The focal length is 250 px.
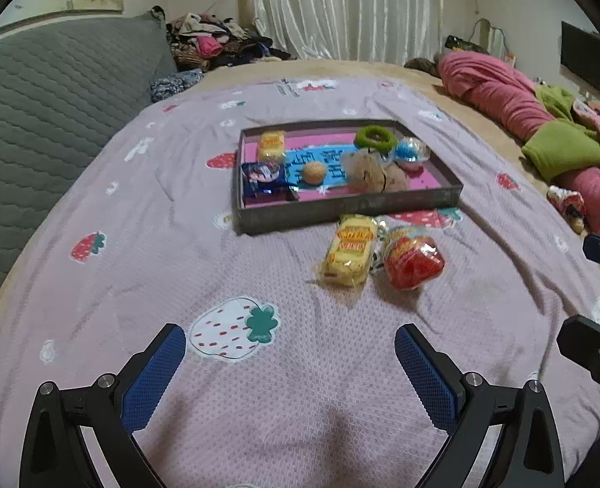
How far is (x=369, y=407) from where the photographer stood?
0.148 m

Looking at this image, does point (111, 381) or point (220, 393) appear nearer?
point (111, 381)

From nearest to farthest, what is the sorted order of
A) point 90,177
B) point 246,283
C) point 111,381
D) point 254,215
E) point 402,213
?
point 111,381 → point 246,283 → point 254,215 → point 402,213 → point 90,177

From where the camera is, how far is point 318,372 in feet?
0.567

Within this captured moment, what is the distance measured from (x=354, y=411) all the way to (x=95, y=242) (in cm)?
36.3

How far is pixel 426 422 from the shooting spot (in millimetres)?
132

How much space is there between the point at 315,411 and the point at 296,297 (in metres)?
0.101

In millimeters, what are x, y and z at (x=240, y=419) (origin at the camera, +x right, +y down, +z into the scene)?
(-42, 125, 146)

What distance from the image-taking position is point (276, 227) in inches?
11.28

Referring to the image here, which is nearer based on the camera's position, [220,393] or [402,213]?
[220,393]

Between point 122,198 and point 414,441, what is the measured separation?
0.478 meters

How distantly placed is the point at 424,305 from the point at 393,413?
0.102 m

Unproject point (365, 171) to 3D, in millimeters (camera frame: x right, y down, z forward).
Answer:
(76, -85, 280)

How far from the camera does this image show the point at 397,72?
1.061m

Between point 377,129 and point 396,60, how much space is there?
8.875 ft

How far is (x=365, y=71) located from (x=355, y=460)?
134.0 cm

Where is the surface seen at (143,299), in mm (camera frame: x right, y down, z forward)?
(-156, 55, 213)

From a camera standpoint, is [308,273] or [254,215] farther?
[254,215]

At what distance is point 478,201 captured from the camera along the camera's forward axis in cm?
30.5

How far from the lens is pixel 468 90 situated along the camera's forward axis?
66.2 cm

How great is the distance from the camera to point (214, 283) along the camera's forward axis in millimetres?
231

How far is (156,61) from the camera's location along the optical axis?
916 millimetres

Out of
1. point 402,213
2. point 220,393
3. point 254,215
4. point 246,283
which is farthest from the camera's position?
point 402,213
